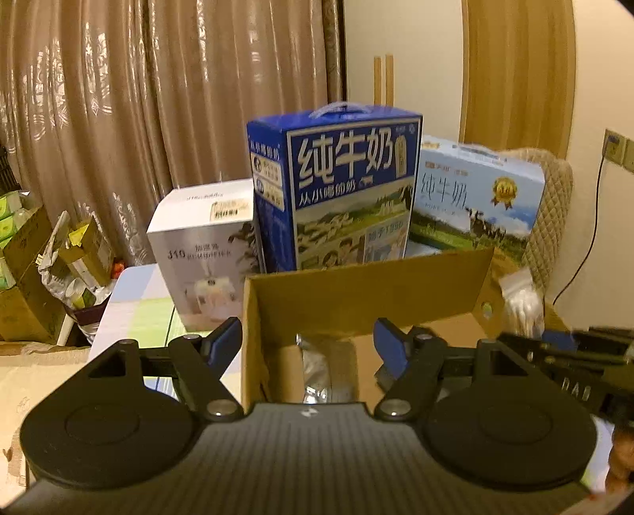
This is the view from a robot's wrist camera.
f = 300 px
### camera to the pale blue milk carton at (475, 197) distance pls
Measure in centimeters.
Roughly 46.5 centimeters

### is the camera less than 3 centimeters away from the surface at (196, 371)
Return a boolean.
False

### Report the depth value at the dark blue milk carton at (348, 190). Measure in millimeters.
Roughly 350 millimeters

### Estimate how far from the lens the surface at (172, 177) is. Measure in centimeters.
Roughly 120.9 centimeters

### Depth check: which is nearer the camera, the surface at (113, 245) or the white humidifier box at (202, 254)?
The white humidifier box at (202, 254)

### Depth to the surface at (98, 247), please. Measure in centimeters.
Roughly 82.1 centimeters

